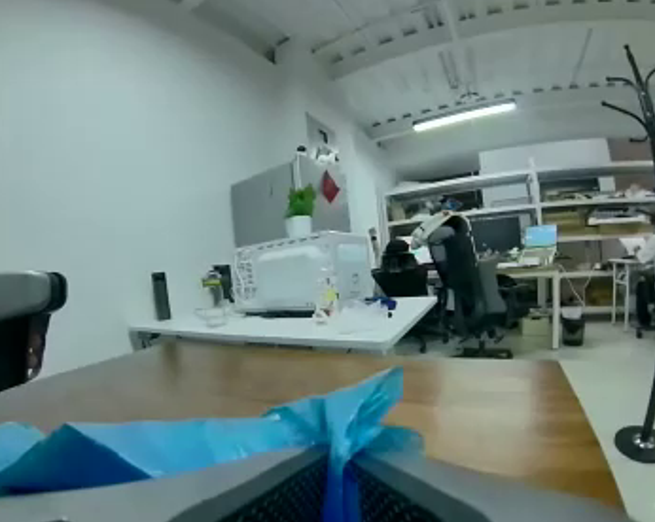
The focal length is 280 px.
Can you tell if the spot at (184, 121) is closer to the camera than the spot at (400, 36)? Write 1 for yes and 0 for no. 1
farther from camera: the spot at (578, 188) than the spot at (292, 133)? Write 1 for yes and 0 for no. 1
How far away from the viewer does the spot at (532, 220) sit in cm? 276
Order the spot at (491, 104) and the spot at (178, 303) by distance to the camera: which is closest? spot at (178, 303)
